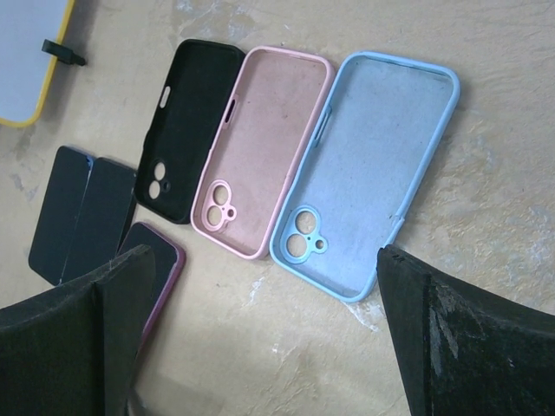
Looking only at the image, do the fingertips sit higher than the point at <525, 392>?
Yes.
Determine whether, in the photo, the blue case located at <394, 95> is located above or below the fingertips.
The blue case located at <394, 95> appears above the fingertips in the photo.
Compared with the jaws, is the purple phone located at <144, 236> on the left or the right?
Pretty sure it's left.
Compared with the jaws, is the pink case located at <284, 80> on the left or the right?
Pretty sure it's right.
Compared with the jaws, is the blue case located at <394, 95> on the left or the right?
Pretty sure it's right.
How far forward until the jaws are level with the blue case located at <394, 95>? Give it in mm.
The blue case located at <394, 95>: 122 millimetres.
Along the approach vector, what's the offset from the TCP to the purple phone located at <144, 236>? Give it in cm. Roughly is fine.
About 11 centimetres along the axis.
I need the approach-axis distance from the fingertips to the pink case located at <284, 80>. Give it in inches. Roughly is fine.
Around 7 inches forward.
